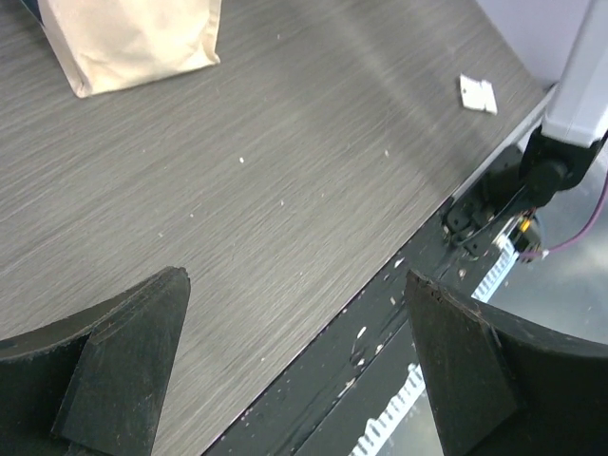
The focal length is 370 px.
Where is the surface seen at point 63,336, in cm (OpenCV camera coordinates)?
(-5.1, 2.3, 7.8)

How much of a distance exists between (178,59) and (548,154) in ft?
1.309

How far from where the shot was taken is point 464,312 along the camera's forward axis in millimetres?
96

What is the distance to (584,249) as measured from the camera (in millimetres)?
561

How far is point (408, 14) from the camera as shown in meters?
0.542

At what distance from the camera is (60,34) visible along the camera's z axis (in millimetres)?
295

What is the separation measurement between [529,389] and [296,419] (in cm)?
32.5

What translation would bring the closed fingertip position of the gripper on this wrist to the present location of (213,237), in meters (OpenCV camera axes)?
(-0.086, -0.010, 0.216)

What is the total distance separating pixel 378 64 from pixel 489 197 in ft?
0.757

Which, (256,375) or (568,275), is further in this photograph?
(568,275)

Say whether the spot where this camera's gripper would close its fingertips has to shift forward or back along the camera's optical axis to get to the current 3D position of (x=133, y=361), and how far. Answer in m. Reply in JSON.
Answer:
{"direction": "back", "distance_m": 0.050}

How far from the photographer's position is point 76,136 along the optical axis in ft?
1.118

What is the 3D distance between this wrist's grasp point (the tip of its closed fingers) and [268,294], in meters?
0.230

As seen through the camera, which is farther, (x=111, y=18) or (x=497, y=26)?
(x=497, y=26)

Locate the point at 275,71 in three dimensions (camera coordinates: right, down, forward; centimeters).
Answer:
(-3.4, -18.6, 43.7)

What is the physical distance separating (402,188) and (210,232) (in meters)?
0.241

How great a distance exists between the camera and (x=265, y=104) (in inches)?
16.58

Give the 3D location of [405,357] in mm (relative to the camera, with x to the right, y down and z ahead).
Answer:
(110, 140, 407)

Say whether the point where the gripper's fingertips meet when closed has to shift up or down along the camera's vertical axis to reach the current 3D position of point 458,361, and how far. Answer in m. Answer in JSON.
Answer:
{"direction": "down", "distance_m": 0.017}

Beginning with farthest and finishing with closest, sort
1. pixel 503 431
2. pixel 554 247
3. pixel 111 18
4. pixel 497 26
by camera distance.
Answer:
pixel 497 26 > pixel 554 247 > pixel 111 18 > pixel 503 431

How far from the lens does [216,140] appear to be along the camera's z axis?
39.0cm

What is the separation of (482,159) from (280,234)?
12.89 inches

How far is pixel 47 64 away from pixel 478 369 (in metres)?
0.427

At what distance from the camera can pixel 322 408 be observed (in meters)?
0.364

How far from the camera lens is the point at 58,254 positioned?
1.030 feet

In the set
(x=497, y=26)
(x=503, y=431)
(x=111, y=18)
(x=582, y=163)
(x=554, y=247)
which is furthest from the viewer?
(x=497, y=26)

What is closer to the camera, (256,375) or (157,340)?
(157,340)
